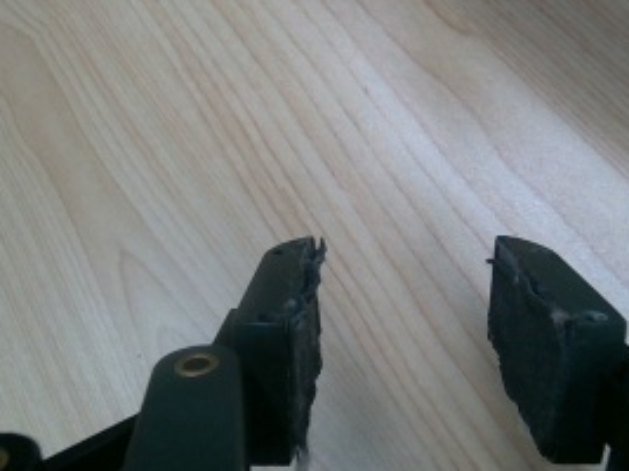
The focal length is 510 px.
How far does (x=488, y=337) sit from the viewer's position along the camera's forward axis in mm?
126

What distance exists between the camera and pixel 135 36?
0.652 ft

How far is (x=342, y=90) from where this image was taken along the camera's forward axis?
0.162 meters

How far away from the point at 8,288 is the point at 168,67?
0.317 ft

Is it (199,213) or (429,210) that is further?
(199,213)

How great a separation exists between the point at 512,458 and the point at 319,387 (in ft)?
0.174

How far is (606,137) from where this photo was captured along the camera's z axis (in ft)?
0.427

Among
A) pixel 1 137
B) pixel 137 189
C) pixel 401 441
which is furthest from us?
pixel 1 137

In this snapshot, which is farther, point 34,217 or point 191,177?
point 34,217

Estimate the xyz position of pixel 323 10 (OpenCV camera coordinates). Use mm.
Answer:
(4, -74, 172)

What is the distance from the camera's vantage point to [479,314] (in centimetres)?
13.0

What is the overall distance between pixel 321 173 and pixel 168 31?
8.6cm

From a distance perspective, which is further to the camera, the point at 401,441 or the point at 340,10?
the point at 340,10

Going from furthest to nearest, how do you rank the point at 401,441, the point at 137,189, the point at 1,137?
the point at 1,137 > the point at 137,189 > the point at 401,441

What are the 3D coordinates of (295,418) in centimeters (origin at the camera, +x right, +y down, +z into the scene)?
(-0.3, 2.7, 7.6)

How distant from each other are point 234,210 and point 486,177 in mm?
77

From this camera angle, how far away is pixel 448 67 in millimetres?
151

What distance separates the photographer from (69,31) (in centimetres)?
21.1

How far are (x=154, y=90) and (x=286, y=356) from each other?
144 mm

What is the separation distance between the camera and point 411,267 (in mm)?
140

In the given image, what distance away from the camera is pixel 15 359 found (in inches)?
7.14

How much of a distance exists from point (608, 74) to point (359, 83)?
72 millimetres

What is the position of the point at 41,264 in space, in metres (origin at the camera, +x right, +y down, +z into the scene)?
(-0.094, 0.010, 0.187)
